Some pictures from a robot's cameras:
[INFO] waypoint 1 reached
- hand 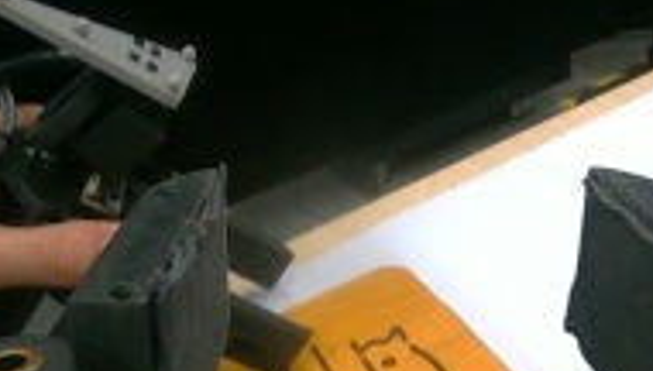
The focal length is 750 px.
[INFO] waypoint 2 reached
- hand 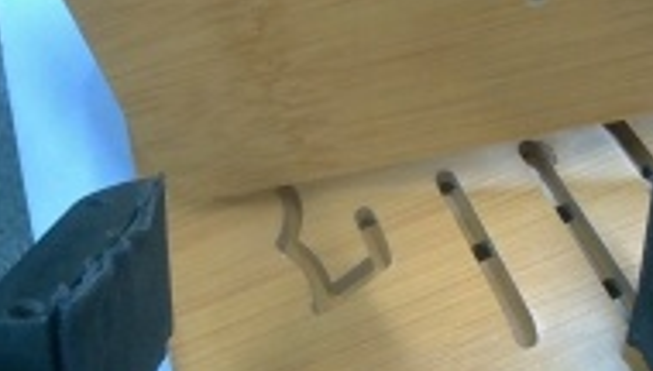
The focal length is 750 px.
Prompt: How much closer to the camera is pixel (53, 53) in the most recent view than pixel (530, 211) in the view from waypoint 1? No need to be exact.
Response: 196mm.

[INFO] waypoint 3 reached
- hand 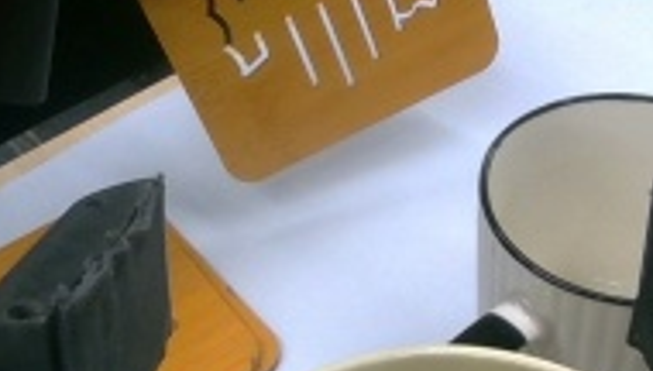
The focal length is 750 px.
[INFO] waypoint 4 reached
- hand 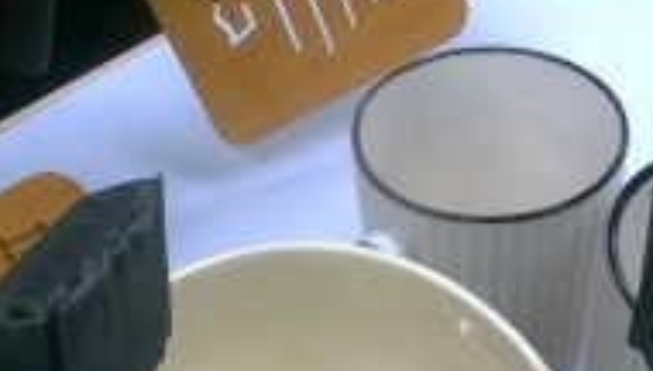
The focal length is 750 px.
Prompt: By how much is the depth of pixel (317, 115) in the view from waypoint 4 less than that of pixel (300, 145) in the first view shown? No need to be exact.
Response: 869mm.

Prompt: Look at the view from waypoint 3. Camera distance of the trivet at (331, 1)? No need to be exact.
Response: Around 320mm.

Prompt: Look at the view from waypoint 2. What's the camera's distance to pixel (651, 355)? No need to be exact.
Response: Around 105mm.

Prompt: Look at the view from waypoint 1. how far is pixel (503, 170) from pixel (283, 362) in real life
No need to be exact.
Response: Around 189mm.

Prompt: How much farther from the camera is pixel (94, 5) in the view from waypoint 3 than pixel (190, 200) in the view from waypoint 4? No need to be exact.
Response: 891mm.

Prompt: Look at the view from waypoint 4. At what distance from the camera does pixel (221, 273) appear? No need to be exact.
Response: Around 163mm.

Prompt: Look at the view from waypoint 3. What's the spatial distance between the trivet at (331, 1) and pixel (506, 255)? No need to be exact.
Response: Around 162mm.

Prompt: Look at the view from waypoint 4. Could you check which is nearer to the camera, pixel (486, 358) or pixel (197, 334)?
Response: Pixel (486, 358).

